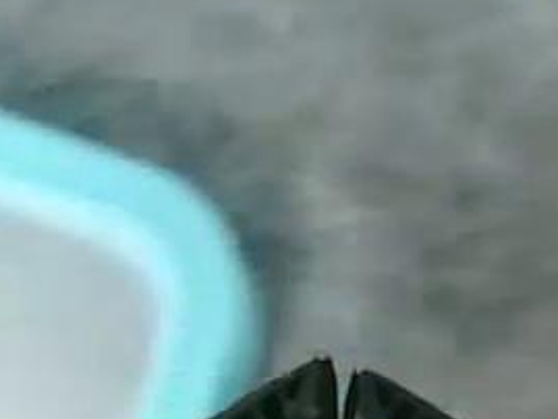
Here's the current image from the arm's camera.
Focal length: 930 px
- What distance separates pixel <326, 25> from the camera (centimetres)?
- roughly 16.9 cm
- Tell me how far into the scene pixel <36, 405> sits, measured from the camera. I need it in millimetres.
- roughly 164 mm
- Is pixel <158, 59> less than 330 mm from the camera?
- yep
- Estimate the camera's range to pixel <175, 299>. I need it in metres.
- roughly 0.162 m
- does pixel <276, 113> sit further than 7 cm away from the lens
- yep
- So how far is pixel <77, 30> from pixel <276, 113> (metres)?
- roughly 0.037 m
